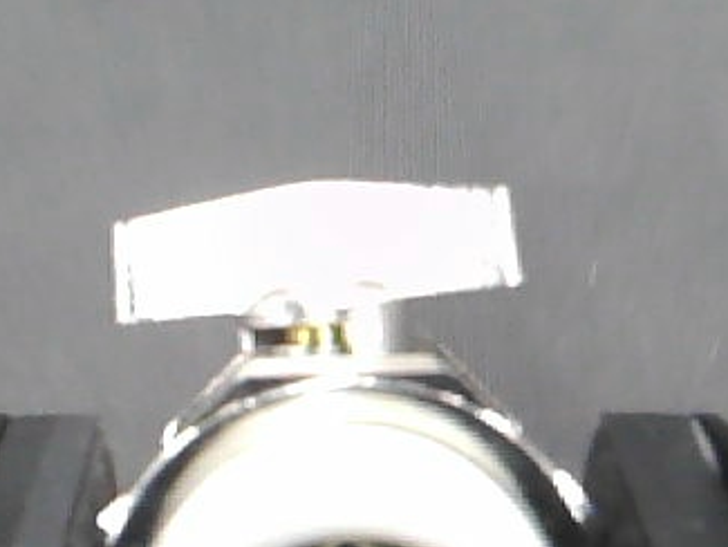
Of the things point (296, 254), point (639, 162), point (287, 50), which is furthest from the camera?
point (287, 50)

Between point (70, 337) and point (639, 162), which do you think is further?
point (639, 162)

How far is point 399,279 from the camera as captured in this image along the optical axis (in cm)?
13.9

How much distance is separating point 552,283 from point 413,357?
0.28 meters

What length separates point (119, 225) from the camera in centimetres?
39.9

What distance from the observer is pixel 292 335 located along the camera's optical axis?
11.9 cm

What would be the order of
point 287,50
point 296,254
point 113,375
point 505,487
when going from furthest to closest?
point 287,50 → point 113,375 → point 296,254 → point 505,487

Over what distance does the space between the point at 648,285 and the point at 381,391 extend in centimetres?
30.2

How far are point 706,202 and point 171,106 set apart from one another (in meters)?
0.21

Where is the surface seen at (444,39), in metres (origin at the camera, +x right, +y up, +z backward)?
(0.034, 0.099, -0.461)

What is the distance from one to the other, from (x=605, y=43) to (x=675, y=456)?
38.0 cm

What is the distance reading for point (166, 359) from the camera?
0.37 meters

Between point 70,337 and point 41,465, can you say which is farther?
point 70,337

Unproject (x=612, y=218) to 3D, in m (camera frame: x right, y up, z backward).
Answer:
(0.091, 0.020, -0.406)

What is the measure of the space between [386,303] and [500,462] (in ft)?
0.12

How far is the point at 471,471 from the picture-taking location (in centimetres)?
9.5

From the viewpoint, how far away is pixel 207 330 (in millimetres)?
378

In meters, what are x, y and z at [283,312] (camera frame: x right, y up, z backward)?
(-0.009, -0.004, -0.121)

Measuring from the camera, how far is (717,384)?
36.7 cm

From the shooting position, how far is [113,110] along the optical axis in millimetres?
440

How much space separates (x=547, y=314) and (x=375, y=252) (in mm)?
252

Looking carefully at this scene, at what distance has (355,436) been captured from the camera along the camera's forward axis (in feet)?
0.31

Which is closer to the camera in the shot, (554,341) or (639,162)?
(554,341)
